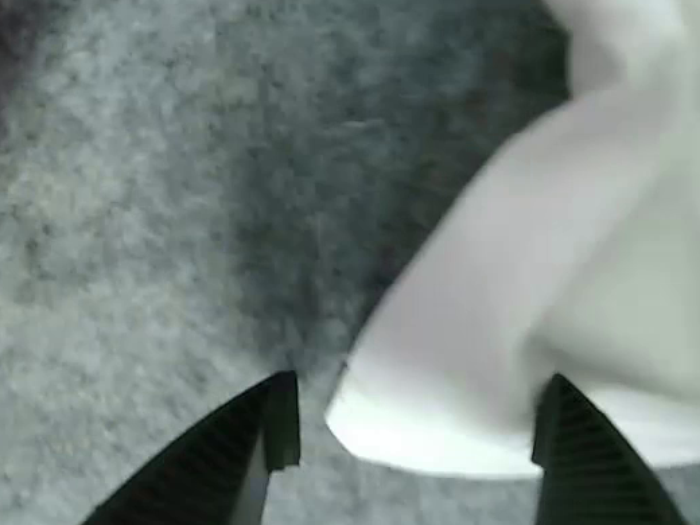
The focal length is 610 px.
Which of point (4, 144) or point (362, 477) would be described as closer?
point (4, 144)

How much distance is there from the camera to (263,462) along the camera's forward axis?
109mm

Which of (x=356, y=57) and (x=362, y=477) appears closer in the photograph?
(x=356, y=57)

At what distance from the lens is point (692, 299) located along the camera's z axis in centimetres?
11.5

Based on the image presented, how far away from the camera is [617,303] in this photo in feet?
0.376

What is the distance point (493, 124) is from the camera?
0.113m

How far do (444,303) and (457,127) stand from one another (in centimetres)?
3.3

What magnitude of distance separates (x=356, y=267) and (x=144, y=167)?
45 millimetres

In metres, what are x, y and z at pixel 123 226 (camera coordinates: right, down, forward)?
(-0.044, -0.007, 0.118)

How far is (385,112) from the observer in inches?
4.41

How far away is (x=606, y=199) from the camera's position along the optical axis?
0.356ft

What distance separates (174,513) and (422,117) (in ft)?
0.257

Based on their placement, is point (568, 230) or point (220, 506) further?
point (568, 230)

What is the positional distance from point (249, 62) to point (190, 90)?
0.012 meters

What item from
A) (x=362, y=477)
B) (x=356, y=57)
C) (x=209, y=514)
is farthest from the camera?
(x=362, y=477)

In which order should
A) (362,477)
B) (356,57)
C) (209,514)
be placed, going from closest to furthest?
1. (209,514)
2. (356,57)
3. (362,477)

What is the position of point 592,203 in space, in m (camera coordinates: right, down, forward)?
(0.043, -0.010, 0.109)

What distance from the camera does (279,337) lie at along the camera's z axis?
12.5cm

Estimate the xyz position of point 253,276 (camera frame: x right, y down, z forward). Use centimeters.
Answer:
(-1.9, 0.3, 12.1)

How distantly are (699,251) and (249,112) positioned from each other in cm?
8.6

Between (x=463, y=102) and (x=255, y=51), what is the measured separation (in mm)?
38

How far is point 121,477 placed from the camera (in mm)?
136

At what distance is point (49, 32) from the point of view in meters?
0.108
